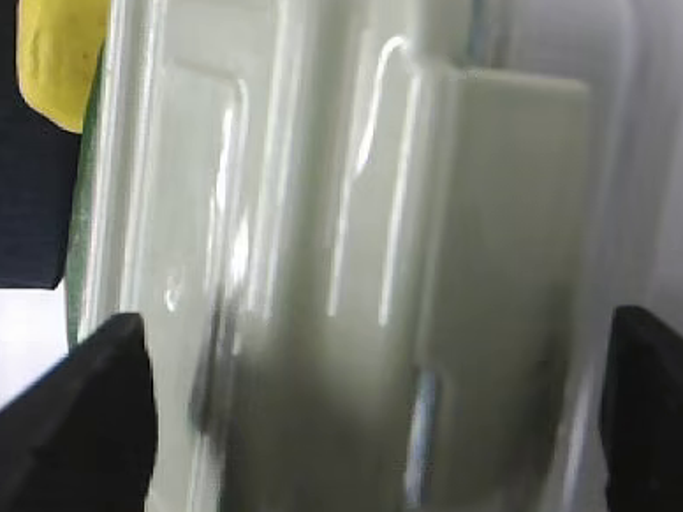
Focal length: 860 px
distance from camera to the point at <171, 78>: 12.9 centimetres
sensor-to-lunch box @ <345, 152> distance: 9.5 centimetres
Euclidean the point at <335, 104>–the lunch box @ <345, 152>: 0.5 centimetres
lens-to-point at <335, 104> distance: 9.5 centimetres
